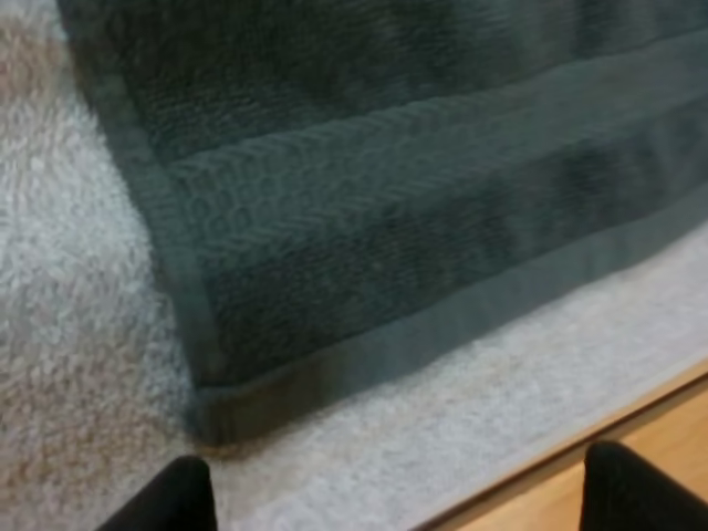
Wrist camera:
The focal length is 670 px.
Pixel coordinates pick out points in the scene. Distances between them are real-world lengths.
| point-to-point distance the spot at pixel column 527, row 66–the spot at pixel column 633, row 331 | 10.7 centimetres |
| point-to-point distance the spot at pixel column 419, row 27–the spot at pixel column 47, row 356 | 12.0 centimetres |
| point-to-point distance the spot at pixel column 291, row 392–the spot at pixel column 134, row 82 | 8.3 centimetres |
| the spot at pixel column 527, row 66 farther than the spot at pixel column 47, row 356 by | 5.3 centimetres |
